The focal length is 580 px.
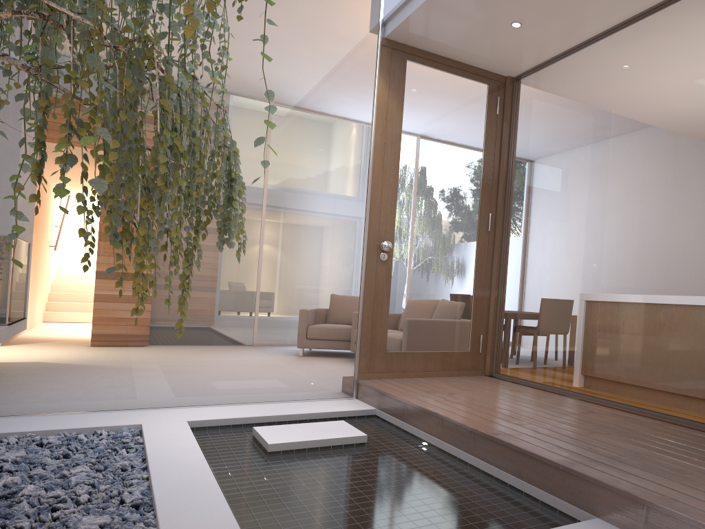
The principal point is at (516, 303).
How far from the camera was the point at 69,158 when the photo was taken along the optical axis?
4.12ft

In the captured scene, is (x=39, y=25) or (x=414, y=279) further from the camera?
(x=414, y=279)

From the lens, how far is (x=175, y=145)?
1.38 metres

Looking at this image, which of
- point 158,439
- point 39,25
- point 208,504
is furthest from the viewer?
point 158,439

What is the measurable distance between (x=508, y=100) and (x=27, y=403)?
3.73 m

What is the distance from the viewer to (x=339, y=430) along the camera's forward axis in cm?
319

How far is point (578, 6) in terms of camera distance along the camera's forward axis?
358 cm

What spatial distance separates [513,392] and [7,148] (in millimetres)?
3182

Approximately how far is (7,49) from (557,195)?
3.24 metres

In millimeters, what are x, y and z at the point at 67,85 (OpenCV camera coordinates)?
(-2474, -1196, 3170)

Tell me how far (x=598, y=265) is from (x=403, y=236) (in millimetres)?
1500

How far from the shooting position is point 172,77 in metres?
1.35

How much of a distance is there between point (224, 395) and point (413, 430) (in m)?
1.31

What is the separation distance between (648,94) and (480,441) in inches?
90.1

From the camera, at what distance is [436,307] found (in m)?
4.51

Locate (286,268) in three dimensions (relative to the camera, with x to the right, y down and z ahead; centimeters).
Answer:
(-153, -23, 386)

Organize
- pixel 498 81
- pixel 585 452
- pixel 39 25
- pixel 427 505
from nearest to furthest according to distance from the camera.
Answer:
1. pixel 39 25
2. pixel 427 505
3. pixel 585 452
4. pixel 498 81

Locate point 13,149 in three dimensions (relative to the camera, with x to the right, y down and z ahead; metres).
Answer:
(-2.66, -0.81, 3.05)

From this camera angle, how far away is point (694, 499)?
1915 millimetres

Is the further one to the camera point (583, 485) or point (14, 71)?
point (14, 71)

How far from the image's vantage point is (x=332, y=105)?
398 centimetres

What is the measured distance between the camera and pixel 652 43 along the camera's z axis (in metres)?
3.53

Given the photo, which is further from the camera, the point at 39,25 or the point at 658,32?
the point at 658,32
